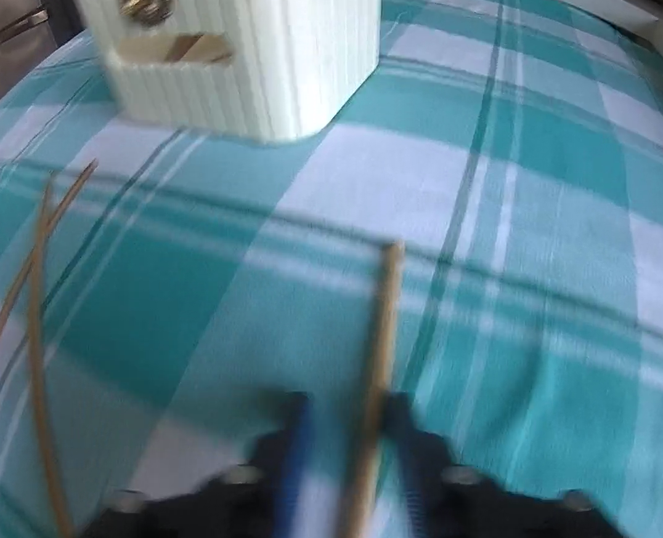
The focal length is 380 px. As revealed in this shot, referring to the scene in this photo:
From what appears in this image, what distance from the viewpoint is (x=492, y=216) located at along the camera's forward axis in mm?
163

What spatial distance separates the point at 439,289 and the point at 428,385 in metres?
0.039

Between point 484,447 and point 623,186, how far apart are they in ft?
0.588

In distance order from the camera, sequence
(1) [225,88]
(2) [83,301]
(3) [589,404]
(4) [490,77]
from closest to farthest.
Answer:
(3) [589,404], (2) [83,301], (1) [225,88], (4) [490,77]

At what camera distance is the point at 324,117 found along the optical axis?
7.75 inches

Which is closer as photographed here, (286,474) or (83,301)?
(286,474)

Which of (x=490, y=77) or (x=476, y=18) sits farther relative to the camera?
(x=476, y=18)

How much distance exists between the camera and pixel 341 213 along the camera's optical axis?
167mm

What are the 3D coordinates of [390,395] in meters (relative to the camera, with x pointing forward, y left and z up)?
(0.117, -0.019, -0.041)

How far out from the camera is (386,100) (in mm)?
216

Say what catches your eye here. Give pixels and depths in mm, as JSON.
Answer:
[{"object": "single chopstick", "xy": [374, 401], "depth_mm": 121}]

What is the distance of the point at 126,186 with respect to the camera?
188 millimetres

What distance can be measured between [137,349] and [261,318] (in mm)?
54

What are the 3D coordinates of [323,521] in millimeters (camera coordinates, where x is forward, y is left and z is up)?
(101, 3, -80)

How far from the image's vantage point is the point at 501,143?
7.54 inches

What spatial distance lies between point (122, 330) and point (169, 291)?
27mm

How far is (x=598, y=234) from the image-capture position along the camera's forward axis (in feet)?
0.510

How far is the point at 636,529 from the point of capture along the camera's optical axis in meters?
0.082
